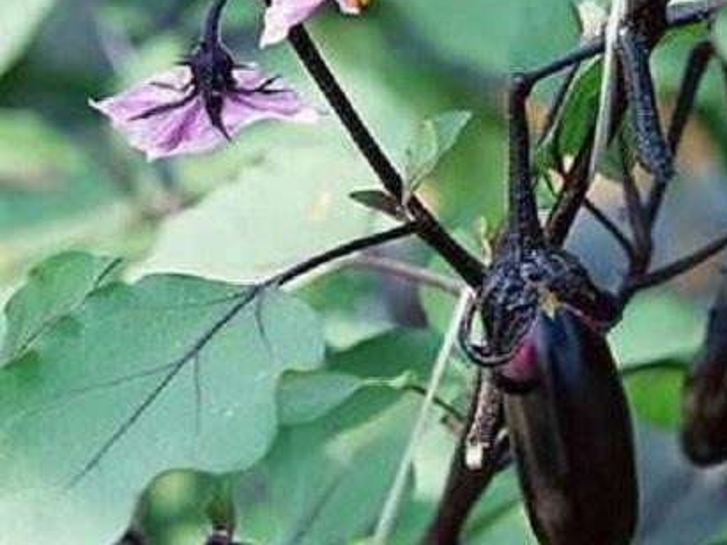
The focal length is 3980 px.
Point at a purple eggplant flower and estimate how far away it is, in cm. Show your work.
Location: (200, 105)
Opposite edges: (96, 108), (294, 92)
Span in pixels = √((294 − 96)² + (108 − 92)²) = 199 px
True span ≈ 4.8 cm
Depth = focal length × true span ÷ span in pixels = 3980 × 4.8 ÷ 199 = 96.0 cm
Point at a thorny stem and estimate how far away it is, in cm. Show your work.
Location: (382, 160)
Opposite edges: (290, 32), (474, 285)
Span in pixels = √((474 − 290)² + (285 − 32)²) = 313 px
True span ≈ 7.5 cm
Depth = focal length × true span ÷ span in pixels = 3980 × 7.5 ÷ 313 = 95.4 cm
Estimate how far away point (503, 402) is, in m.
0.953
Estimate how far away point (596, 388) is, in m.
0.938
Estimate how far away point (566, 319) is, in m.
0.931
